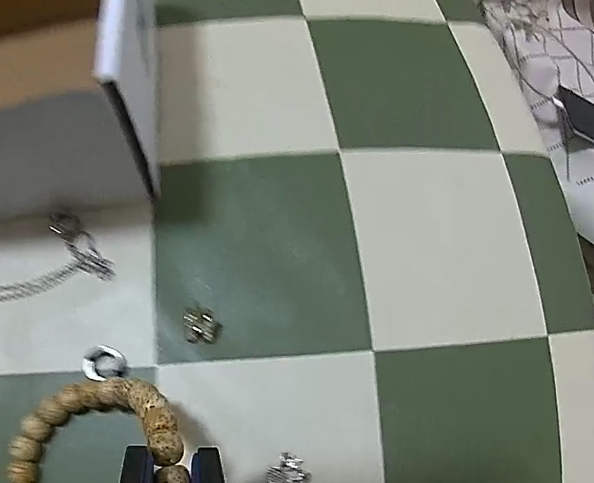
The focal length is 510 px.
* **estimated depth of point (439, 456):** 0.165 m
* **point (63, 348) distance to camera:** 0.167 m
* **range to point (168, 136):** 0.205 m
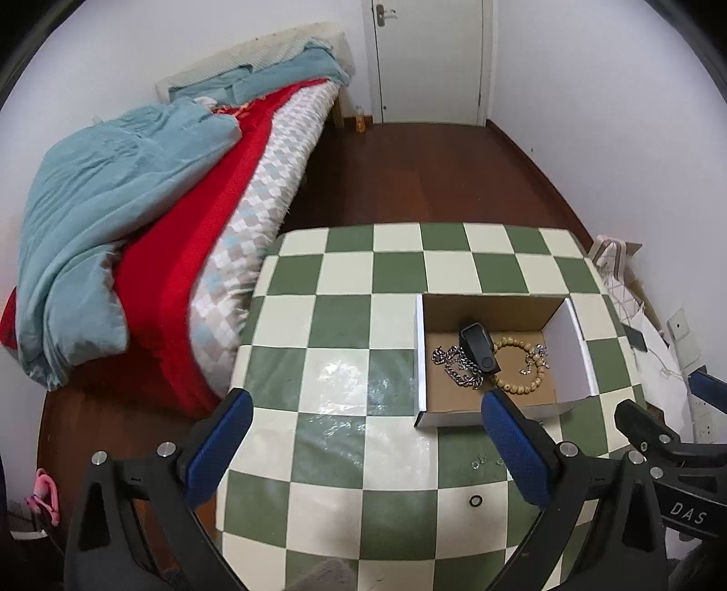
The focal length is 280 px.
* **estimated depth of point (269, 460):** 0.258 m
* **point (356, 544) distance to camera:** 0.203 m
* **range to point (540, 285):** 0.359 m
